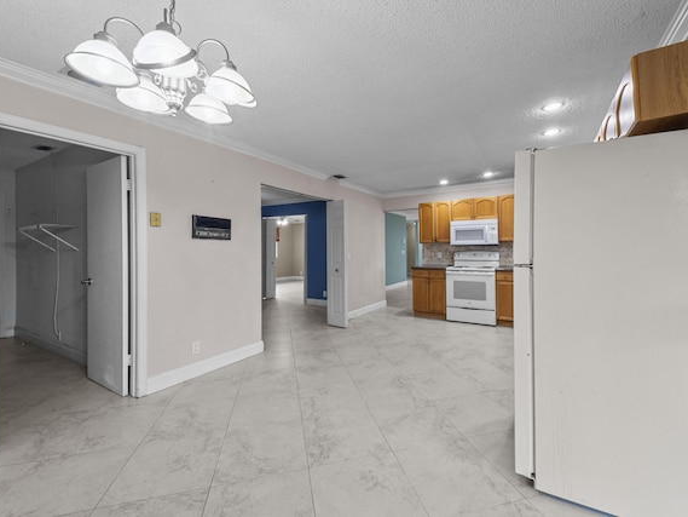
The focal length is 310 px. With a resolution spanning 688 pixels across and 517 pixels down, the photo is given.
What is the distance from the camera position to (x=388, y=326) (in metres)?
5.21

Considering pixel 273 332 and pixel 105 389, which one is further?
pixel 273 332

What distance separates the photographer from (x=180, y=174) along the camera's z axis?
3.14 metres

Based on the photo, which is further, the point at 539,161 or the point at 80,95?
the point at 80,95

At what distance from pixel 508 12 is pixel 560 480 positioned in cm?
240

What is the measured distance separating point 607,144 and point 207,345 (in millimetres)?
3595

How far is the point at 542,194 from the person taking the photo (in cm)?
155

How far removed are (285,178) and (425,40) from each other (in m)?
2.82

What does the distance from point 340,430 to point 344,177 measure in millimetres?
3994

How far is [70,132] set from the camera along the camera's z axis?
2.45 m

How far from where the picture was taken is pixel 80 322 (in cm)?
379

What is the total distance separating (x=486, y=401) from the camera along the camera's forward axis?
8.44 ft

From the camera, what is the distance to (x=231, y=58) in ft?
6.70

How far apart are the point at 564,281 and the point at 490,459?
1.18 meters

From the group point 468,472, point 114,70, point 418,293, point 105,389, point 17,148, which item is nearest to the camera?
point 114,70

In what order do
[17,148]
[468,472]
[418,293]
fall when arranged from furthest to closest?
[418,293], [17,148], [468,472]

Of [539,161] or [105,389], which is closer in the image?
[539,161]

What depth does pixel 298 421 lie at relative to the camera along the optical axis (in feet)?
7.74

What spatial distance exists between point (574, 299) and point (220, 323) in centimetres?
323

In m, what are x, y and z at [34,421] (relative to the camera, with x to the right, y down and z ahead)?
(-2.29, 1.21, 2.46)

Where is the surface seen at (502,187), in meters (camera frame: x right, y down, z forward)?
(2.79, -1.25, 5.39)

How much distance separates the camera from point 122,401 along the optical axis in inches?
109

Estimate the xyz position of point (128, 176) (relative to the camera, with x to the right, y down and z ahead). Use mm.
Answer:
(-1868, -718, 2845)
